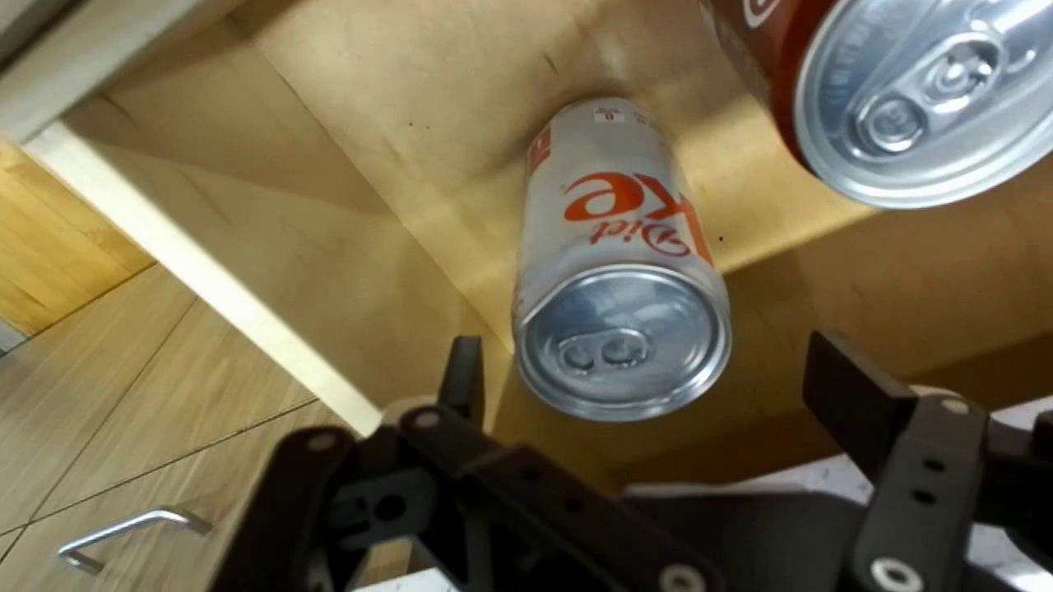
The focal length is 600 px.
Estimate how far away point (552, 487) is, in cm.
9.0
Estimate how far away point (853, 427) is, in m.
0.14
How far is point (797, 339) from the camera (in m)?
0.28
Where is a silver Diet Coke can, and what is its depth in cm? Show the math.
Position in the image: (624, 247)
Edge pixels: (519, 266), (706, 253)
Apparent span = √((706 - 519)² + (266 - 253)²) = 187 px
True span ≈ 4.5 cm
Distance = focal length · true span / apparent span = 600 · 4.5 / 187 = 14.4 cm
